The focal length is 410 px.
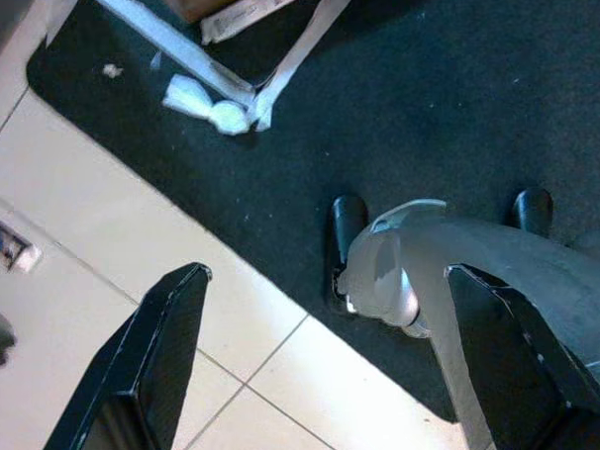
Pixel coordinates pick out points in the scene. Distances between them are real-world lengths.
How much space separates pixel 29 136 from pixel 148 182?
0.673 ft

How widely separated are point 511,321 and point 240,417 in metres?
0.754

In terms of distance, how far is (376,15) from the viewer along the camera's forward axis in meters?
0.596

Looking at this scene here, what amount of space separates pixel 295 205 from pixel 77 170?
1.182 feet

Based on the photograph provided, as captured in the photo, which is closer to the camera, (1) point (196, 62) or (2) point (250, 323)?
(1) point (196, 62)

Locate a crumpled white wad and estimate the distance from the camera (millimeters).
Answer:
(210, 103), 614 millimeters

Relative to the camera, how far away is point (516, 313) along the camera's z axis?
0.080 meters

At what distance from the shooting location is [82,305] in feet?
2.290

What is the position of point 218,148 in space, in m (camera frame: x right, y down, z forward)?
(-0.128, -0.120, 0.635)

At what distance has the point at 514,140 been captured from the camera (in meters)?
0.632

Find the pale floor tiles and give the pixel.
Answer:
(111,315)

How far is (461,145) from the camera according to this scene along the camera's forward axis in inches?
24.90

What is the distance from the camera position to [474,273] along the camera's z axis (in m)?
0.100

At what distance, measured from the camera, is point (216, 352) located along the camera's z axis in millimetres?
709

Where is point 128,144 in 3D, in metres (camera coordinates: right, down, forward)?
(-0.273, -0.128, 0.639)

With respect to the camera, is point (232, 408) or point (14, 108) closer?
point (14, 108)

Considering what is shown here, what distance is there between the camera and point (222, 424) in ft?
2.430

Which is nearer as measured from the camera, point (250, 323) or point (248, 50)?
point (248, 50)

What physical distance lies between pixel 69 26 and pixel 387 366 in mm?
758
